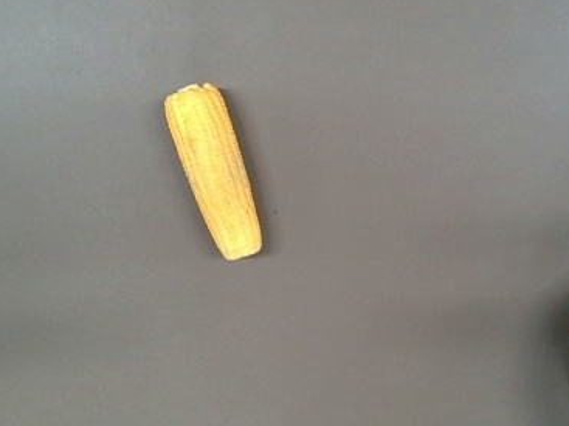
[request] Now find how far the spot at (168,242) is from the spot at (214,414). Measure in mm.
[reply] Straight line: 182mm.
[request] Please report the distance between the lens and the spot at (168,242). Measure in mm.
[reply] The depth is 572mm.
[request] Find the depth of the spot at (214,414). Measure in mm.
[reply] It's roughly 602mm from the lens.
[request] Report the depth value at the spot at (162,219). Measure in mm.
[reply] Roughly 568mm from the viewpoint.
[request] Are the camera and the spot at (293,355) separated by more than 300mm?
[reply] Yes
[request] Tell me the distance between the camera and the spot at (513,112). Measure in mm.
[reply] I'd say 532mm.
